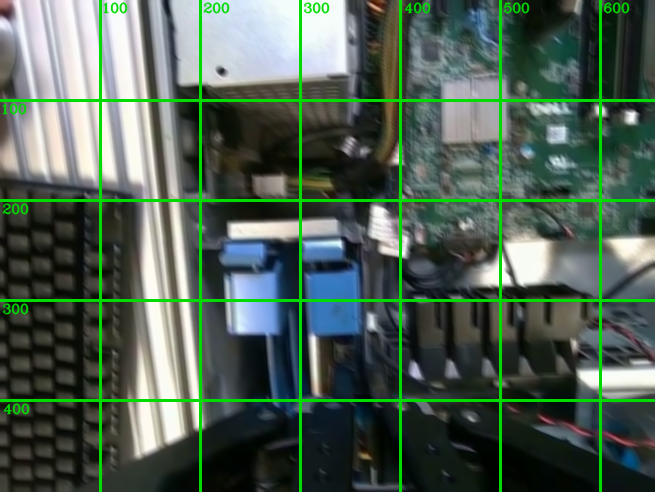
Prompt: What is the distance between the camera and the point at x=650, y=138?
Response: Around 28.0 cm.

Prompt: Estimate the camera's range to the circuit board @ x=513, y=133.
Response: Around 28.4 cm.

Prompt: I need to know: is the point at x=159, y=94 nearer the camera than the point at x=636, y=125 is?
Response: Yes.

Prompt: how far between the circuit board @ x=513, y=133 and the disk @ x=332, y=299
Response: Around 20.4 cm.

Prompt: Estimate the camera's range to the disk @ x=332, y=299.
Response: Around 16.5 cm.

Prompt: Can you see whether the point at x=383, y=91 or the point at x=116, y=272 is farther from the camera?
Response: The point at x=116, y=272.

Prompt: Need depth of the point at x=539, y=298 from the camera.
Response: Around 22.5 cm.

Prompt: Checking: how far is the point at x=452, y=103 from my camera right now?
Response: Around 27.6 cm.

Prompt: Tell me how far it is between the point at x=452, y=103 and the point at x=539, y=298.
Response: Around 14.2 cm.

